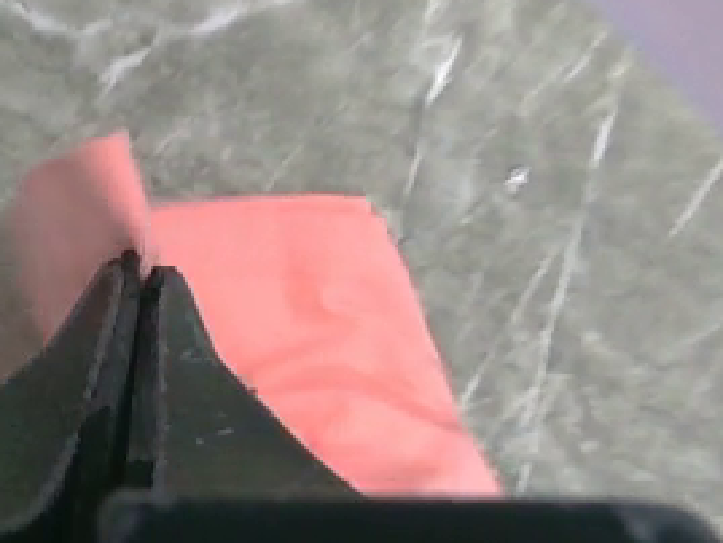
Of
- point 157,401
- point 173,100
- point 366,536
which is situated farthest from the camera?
point 173,100

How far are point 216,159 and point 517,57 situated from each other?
0.16 metres

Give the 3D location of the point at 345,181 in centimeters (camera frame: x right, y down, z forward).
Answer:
(-0.7, -3.5, 40.4)

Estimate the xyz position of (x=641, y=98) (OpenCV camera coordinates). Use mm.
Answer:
(128, -82, 510)

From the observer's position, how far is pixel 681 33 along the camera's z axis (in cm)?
48.3

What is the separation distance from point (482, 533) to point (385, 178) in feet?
1.26

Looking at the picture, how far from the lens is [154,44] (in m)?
0.35

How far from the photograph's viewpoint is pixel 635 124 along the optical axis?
0.51 metres

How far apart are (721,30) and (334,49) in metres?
0.18

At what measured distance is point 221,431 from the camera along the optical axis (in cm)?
8.8

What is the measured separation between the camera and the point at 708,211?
0.55m

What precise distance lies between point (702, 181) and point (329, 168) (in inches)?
8.99

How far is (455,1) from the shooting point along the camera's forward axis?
43.3 centimetres

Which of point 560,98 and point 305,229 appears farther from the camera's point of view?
point 560,98

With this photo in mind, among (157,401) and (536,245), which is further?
(536,245)

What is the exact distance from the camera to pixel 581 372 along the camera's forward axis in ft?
1.63

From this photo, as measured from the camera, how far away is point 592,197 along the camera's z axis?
1.619 feet

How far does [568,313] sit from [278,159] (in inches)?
6.66

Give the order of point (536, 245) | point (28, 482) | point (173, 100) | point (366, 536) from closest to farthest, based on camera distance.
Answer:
point (366, 536)
point (28, 482)
point (173, 100)
point (536, 245)

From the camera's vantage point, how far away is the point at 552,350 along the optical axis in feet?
1.59

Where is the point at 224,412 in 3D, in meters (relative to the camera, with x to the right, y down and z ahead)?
(-0.012, 0.012, 0.093)

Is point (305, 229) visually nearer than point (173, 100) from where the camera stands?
No

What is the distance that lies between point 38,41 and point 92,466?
0.886ft
